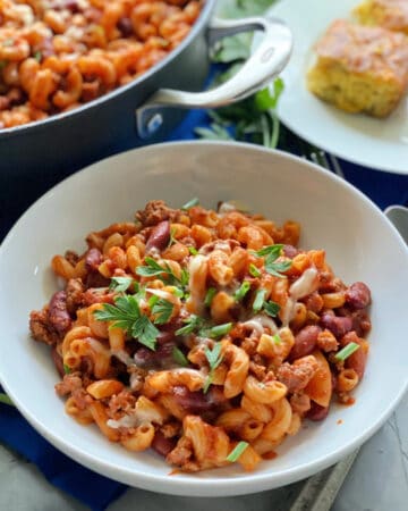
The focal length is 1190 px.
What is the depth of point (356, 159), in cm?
61.7
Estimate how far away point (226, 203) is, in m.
0.573
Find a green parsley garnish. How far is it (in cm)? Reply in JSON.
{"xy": [129, 319], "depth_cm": 49.2}
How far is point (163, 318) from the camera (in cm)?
49.0
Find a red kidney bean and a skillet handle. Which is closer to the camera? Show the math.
Red kidney bean: at (197, 399), depth ≈ 47.9 cm
Skillet handle: at (238, 82), depth ≈ 56.0 cm
Comparison: 47.9 < 56.0
Answer: red kidney bean
